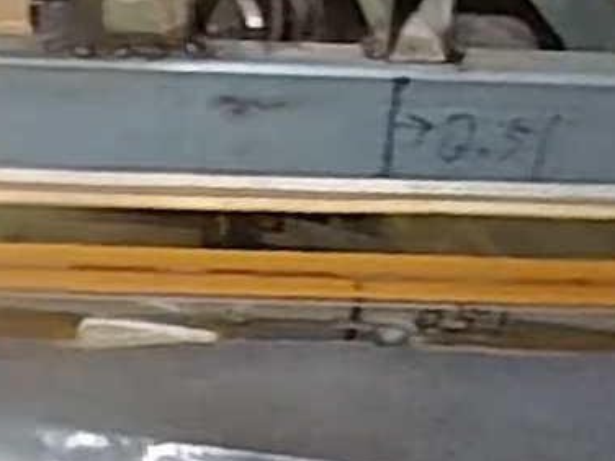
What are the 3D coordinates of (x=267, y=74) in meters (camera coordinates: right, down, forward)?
(-0.012, -0.048, 0.392)

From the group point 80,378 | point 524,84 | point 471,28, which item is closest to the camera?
point 524,84

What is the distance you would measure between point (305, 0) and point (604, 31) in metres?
0.138

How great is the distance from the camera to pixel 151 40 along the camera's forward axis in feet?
1.292

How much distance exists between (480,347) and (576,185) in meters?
0.086

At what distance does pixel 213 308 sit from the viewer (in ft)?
1.518

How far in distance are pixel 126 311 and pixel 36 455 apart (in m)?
0.061

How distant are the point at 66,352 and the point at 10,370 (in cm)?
2.3

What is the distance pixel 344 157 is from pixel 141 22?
0.259 feet

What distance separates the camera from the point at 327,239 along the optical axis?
0.517 meters

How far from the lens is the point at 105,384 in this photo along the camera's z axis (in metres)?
0.459

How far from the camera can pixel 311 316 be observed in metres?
0.469

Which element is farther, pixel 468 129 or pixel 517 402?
pixel 517 402

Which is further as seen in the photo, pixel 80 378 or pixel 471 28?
pixel 471 28

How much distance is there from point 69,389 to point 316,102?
0.464ft

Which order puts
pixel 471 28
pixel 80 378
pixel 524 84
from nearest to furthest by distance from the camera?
pixel 524 84
pixel 80 378
pixel 471 28

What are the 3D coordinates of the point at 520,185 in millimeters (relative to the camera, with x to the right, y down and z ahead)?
(69, -15, 428)

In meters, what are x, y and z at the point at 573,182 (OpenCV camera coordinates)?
(0.086, -0.016, 0.430)

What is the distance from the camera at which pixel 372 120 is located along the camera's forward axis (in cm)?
40.5

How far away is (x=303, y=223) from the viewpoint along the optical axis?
0.522 m

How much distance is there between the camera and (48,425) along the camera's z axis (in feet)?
1.430

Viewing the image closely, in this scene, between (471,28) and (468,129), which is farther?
(471,28)

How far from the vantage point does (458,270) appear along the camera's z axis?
18.57 inches
